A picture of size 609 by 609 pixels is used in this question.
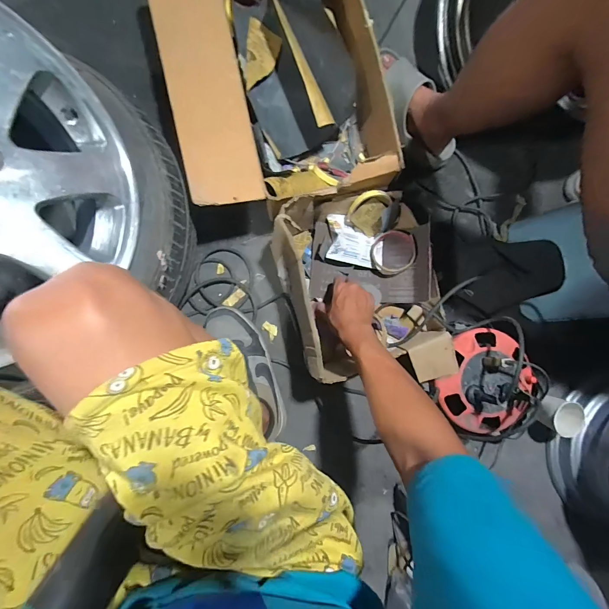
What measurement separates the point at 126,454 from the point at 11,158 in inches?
14.49

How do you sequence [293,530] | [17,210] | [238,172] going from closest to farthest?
[293,530]
[17,210]
[238,172]

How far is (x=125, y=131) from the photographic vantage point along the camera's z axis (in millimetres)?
504

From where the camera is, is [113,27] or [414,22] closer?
[113,27]

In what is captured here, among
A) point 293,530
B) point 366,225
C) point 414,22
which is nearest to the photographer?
point 293,530

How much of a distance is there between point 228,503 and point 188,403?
0.333 ft

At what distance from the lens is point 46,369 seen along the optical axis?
0.807ft

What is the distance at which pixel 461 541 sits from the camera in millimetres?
240

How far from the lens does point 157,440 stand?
0.843ft

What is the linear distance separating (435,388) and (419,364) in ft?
0.206

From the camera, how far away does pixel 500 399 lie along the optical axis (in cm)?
57.0

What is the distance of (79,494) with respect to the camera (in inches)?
13.64

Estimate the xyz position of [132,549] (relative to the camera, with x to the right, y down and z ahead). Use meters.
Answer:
(-0.168, 0.240, 0.323)

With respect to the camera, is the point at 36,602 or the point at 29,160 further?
the point at 29,160

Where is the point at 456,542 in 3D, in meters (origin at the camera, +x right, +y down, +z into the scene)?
(0.111, 0.173, 0.240)

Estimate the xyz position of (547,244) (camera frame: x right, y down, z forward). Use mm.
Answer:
(490, -120, 666)

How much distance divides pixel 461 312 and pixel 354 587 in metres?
0.560

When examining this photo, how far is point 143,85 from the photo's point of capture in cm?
68.1

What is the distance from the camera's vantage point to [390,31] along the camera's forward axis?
0.753 m

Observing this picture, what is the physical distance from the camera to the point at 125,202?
487 mm

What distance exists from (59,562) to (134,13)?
90.5 cm

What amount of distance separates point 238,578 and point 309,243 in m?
0.539

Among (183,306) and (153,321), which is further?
(183,306)
